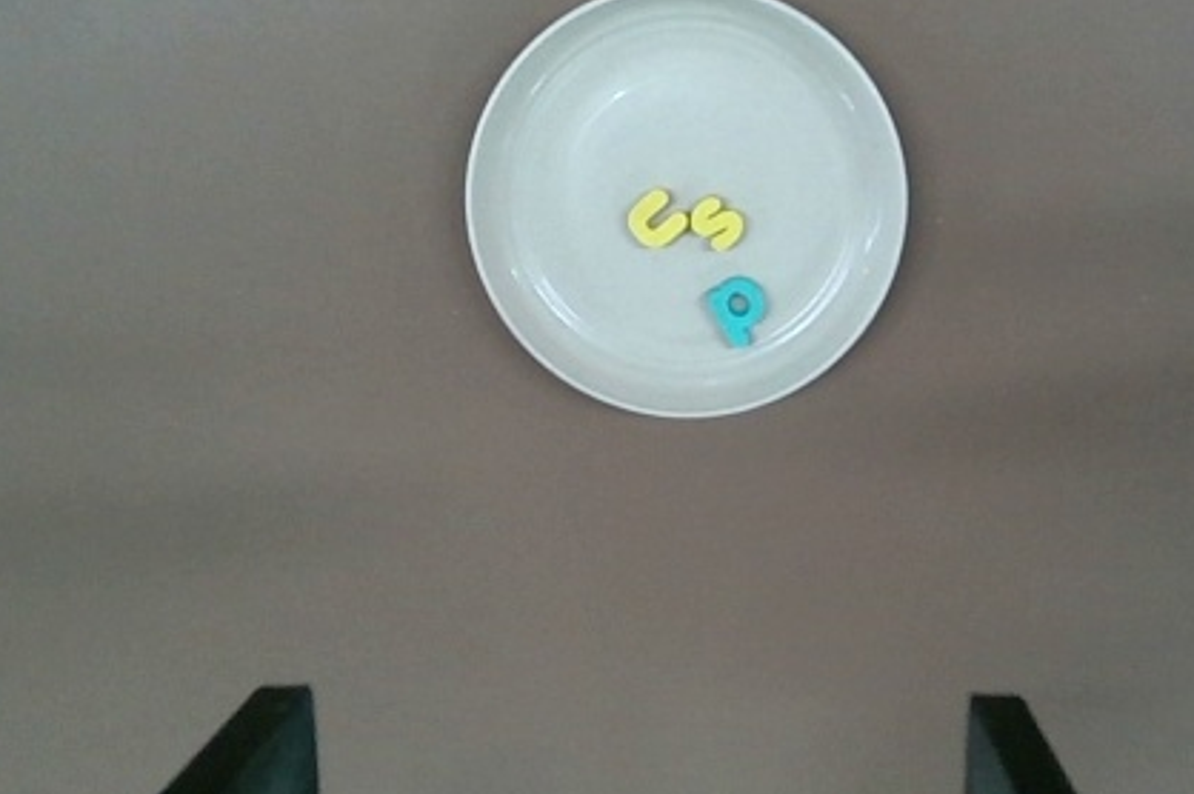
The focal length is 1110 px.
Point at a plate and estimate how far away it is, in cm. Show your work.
Pixel: (604, 144)
Endpoints: (530, 43), (843, 356)
Size in the image = √((843 - 530)² + (356 - 43)²) = 443 px
Physical size ≈ 20.1 cm
Distance = focal length × physical size / size in the image = 1110 × 20.1 / 443 = 50.4 cm
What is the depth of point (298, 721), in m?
0.14
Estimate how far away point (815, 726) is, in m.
0.59
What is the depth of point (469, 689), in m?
0.59
